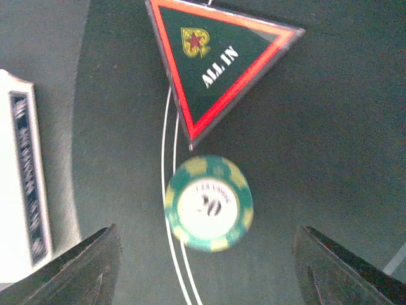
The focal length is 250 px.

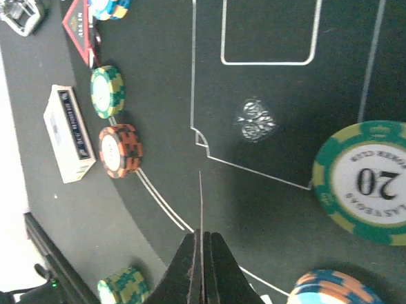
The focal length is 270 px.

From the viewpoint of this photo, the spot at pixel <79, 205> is 341 millimeters away.
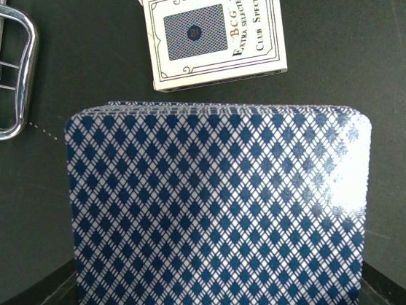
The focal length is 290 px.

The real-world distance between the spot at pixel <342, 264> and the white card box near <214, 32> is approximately 159 millimeters.
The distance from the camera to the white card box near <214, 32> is 183 millimeters.
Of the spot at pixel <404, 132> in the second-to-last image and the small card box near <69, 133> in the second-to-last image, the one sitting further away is the small card box near <69, 133> in the second-to-last image.
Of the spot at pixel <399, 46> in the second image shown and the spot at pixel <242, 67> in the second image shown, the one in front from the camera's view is the spot at pixel <399, 46> in the second image shown.
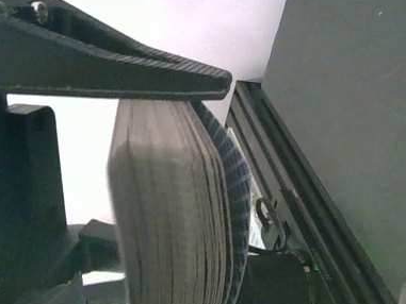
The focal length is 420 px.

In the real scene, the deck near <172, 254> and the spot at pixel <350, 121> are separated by 276 millimeters, point to point.
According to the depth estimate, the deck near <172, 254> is 81 millimeters from the camera.
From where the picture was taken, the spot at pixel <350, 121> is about 324 millimeters away.
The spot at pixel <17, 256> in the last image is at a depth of 150 millimeters.
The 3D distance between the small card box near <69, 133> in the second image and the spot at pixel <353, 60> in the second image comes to 257 millimeters.
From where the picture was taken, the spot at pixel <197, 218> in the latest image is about 80 millimeters away.
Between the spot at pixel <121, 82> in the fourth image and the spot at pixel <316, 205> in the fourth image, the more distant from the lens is the spot at pixel <316, 205> in the fourth image.
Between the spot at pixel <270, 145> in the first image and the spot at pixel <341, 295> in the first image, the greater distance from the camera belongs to the spot at pixel <270, 145> in the first image.
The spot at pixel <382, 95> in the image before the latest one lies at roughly 178 millimeters from the camera.
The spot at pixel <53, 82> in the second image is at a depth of 331 millimeters.
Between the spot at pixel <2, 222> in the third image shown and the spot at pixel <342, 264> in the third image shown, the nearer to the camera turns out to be the spot at pixel <342, 264> in the third image shown.
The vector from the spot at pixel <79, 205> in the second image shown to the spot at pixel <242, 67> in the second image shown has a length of 299 millimeters.
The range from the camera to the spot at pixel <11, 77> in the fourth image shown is 103 millimeters.
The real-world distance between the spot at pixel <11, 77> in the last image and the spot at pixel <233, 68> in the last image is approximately 486 millimeters.
